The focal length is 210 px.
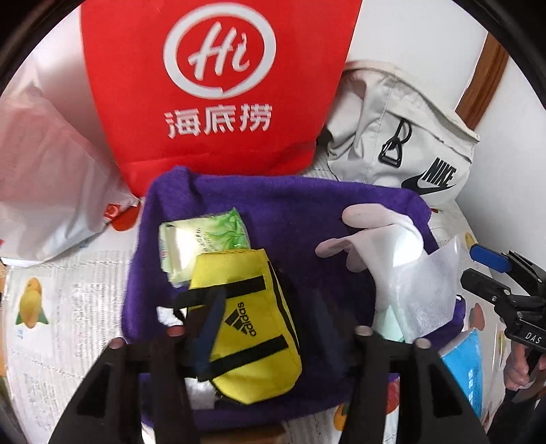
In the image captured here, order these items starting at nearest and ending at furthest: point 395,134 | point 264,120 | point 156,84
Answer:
point 156,84 → point 264,120 → point 395,134

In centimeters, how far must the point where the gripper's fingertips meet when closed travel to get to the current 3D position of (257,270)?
2.5

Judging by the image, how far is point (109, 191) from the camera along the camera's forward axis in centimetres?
18.5

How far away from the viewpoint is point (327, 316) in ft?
0.28

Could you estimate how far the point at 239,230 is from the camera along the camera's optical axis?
0.595 ft

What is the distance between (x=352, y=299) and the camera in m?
0.19

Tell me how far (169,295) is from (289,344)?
105 mm

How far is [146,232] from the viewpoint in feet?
0.51

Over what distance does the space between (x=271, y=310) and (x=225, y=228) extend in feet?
0.26

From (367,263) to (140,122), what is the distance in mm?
220

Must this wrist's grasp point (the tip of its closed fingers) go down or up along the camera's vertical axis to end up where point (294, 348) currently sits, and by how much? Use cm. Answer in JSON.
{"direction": "down", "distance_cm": 4.5}

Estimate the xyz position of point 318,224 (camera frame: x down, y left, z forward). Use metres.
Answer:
(-0.014, -0.054, 0.229)

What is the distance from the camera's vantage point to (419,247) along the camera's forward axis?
0.500 feet

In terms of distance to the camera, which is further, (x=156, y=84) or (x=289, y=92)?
(x=289, y=92)

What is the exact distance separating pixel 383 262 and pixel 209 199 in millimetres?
169

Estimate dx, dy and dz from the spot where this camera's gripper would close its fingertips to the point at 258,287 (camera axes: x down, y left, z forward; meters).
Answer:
(0.001, 0.008, 0.019)

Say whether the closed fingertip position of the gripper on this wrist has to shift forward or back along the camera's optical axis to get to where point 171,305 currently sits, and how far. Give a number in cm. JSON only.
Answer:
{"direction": "forward", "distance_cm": 2.5}

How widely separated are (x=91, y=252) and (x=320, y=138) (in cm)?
32.3

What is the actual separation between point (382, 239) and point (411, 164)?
5.97 inches

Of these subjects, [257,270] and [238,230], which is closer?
[257,270]

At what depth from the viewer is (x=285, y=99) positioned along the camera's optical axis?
6.32 inches

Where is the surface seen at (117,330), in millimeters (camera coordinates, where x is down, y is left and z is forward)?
(85, 138, 139)

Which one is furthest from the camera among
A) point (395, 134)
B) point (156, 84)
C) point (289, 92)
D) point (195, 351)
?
point (395, 134)

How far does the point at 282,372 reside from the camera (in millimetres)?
121

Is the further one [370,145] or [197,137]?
[370,145]

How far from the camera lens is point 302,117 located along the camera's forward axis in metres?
0.18

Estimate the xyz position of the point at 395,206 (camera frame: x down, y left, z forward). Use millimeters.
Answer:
(-41, -172, 248)
